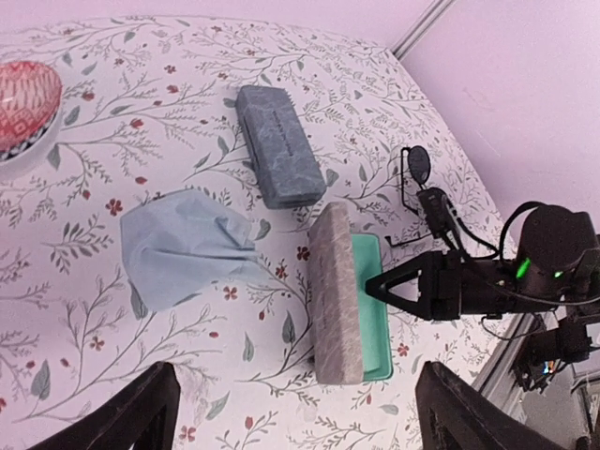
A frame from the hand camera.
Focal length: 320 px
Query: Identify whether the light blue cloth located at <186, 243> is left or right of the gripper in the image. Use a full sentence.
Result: Relative to the end effector, the light blue cloth located at <186, 243> falls on the left.
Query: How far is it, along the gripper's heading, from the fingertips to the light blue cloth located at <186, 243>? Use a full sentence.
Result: To be level with the light blue cloth located at <186, 243>, the gripper must still advance 18 cm.
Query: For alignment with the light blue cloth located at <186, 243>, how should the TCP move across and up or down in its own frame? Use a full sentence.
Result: To line the gripper up with the light blue cloth located at <186, 243> in its own frame, it should move 10 cm left and 5 cm down.
